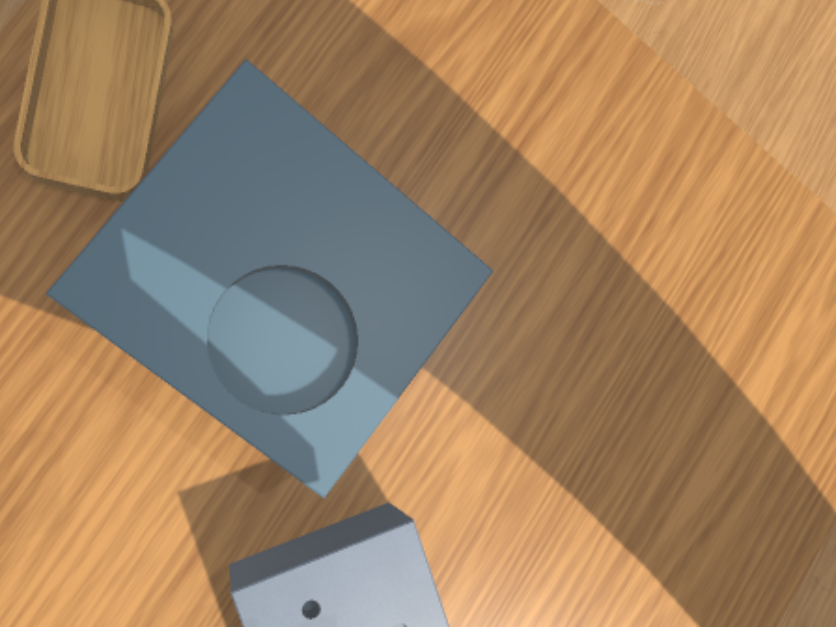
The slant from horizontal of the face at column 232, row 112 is 0 degrees.
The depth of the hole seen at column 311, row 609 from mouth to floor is 1 cm.
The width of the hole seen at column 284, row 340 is 4 cm.
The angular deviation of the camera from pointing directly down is 16 degrees.
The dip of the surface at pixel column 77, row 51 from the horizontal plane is 0 degrees.
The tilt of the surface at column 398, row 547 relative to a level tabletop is 0 degrees.
